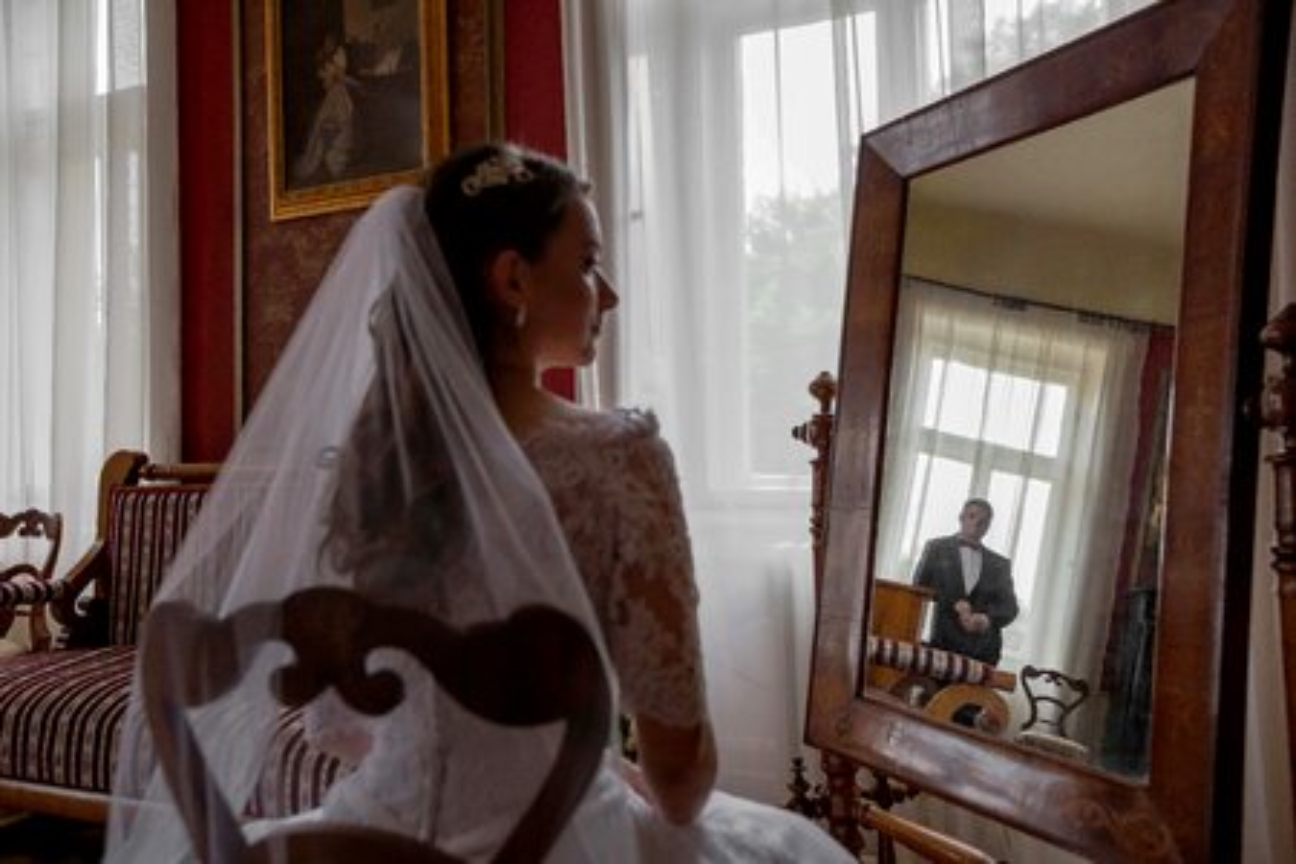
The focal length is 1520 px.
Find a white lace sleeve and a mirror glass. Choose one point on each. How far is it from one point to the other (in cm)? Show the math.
White lace sleeve: at (655, 591), depth ≈ 162.3 cm
Mirror glass: at (1041, 421), depth ≈ 208.5 cm
Difference in the image plane ≈ 56.2 cm
Depth difference = 208.5 - 162.3 = 46.2 cm
Total distance = √(difference in the image plane² + depth difference²) = √(56.2² + 46.2²) = 72.8 cm
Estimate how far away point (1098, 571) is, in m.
1.965
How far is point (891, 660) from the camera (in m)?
2.288
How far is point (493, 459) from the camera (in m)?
1.615
